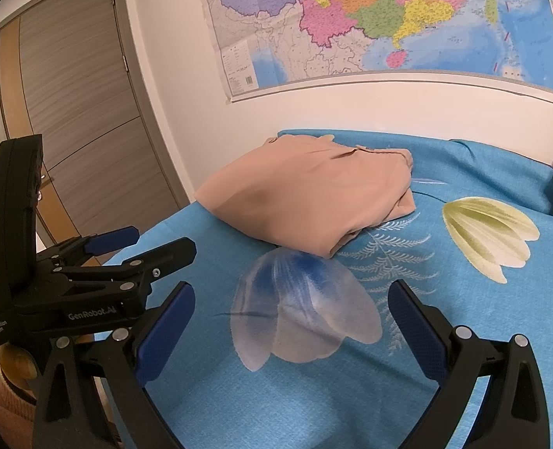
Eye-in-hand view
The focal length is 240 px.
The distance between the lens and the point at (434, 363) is 2.3in.
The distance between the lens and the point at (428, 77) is 9.4in.
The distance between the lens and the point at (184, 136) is 40.9in.
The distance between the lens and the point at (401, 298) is 3.6in.
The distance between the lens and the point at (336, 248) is 9.0in.
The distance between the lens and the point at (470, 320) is 5.2in.
